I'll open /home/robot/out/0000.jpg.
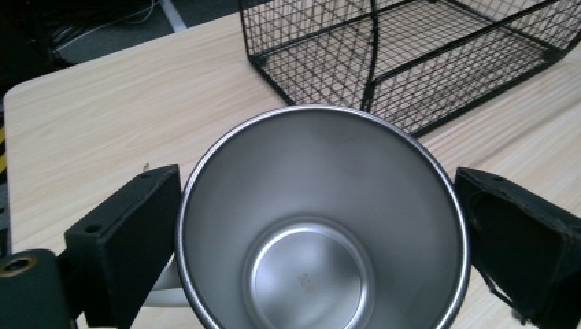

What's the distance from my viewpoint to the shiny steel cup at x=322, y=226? 5 inches
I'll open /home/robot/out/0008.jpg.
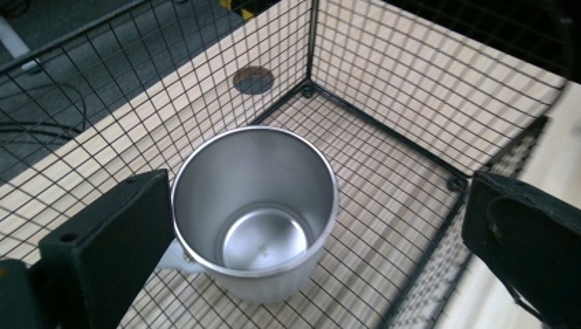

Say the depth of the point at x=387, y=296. 9 inches
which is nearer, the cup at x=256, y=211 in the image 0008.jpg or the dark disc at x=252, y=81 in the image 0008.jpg The cup
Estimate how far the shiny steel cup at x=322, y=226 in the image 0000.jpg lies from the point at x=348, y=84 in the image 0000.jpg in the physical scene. 10 inches
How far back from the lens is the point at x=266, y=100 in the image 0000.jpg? 13 inches
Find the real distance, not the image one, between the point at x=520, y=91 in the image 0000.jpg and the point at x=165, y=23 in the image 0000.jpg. 72 inches
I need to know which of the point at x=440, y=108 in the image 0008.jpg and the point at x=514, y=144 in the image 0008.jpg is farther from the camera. The point at x=440, y=108 in the image 0008.jpg
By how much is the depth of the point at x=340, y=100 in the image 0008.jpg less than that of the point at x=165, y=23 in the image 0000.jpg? 54 inches
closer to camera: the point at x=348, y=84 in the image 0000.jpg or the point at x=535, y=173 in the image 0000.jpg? The point at x=535, y=173 in the image 0000.jpg
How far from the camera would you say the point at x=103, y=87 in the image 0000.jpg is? 14 inches
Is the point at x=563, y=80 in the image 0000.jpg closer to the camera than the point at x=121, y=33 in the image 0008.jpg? Yes
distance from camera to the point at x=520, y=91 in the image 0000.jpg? 13 inches
